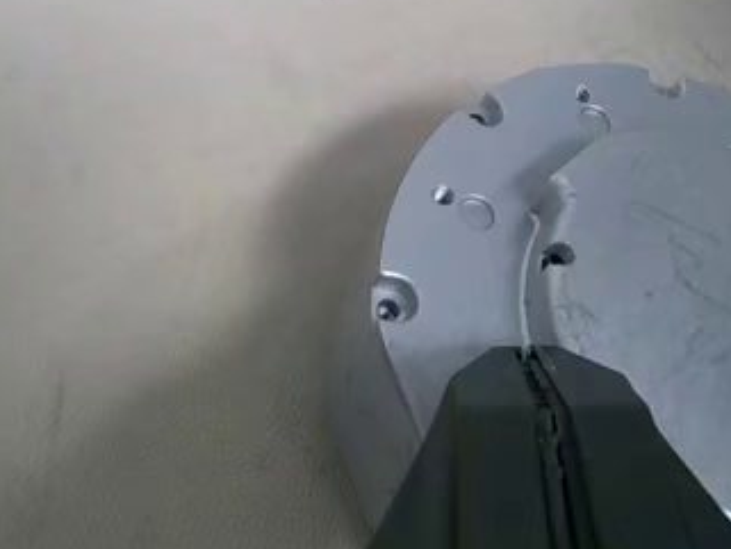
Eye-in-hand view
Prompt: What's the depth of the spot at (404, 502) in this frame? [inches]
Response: 2.7 inches

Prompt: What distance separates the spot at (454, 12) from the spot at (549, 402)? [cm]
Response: 11.0 centimeters

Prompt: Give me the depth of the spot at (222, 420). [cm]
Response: 12.2 centimeters

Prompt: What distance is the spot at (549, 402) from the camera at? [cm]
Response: 8.4 centimeters

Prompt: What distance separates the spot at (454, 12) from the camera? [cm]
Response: 17.4 centimeters

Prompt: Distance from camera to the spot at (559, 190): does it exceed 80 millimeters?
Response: Yes

